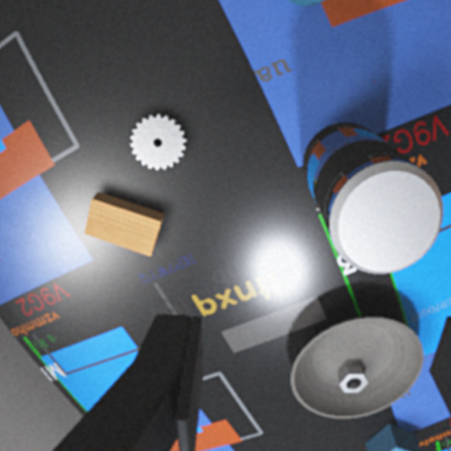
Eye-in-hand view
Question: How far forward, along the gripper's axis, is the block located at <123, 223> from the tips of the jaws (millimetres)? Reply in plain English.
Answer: In the pointing direction, the distance still to close between the jaws and the block located at <123, 223> is 224 mm.

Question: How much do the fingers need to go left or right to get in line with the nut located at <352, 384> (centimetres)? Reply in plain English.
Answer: The TCP must translate sideways to align with the nut located at <352, 384>, by 9.3 cm to the right.

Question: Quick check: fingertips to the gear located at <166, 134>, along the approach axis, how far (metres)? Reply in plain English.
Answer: Along the gripper's pointing direction, the gear located at <166, 134> lies ahead of the fingertips by 0.230 m.

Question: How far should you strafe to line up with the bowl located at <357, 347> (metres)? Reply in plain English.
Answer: Lining my fingers up with the bowl located at <357, 347> takes a sideways move of 0.092 m to the right.

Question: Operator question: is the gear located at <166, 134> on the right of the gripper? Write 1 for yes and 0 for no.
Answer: 0

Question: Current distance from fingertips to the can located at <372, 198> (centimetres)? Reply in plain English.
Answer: The separation between the fingertips and the can located at <372, 198> measures 12.5 cm.

